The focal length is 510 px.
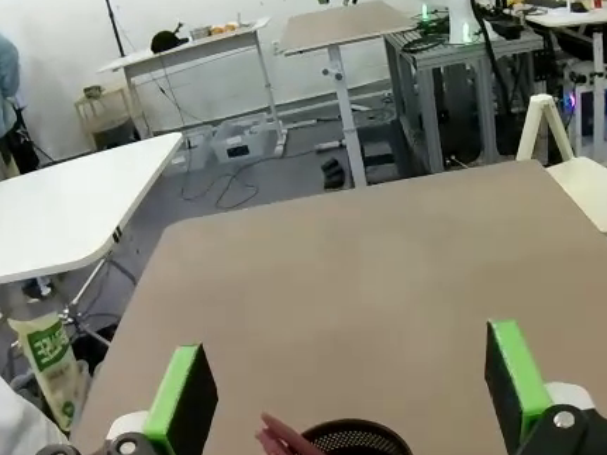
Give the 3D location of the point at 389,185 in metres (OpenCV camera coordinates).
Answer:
(0.131, -0.064, 0.771)

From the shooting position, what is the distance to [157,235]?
2.974 meters

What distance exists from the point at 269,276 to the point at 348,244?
11.0 cm

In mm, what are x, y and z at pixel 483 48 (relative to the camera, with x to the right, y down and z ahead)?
(780, -779, 2042)

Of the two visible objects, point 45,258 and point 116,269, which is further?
point 116,269

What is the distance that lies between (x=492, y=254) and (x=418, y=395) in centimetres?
22.1

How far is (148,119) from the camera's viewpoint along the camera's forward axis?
427.6cm

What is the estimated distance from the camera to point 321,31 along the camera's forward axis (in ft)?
7.550

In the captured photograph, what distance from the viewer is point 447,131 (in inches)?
100.24

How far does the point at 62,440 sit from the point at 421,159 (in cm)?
216.0

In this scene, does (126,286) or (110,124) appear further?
(110,124)

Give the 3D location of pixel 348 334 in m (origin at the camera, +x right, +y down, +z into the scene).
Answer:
(0.045, 0.109, 0.511)

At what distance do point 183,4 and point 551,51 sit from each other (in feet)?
9.377

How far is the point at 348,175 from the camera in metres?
3.038

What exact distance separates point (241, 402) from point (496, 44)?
2.049 m

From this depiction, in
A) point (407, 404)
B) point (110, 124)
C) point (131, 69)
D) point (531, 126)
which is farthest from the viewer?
point (110, 124)

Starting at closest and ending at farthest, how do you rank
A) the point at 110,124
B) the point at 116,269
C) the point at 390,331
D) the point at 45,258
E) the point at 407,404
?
the point at 407,404 < the point at 390,331 < the point at 45,258 < the point at 116,269 < the point at 110,124

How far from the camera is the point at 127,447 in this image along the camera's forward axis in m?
0.103

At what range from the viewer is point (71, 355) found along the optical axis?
1.651 m

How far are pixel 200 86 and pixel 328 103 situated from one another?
1.087m

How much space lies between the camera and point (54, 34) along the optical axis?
392.2 centimetres

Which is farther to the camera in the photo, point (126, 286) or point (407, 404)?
point (126, 286)

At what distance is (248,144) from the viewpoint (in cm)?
372.0
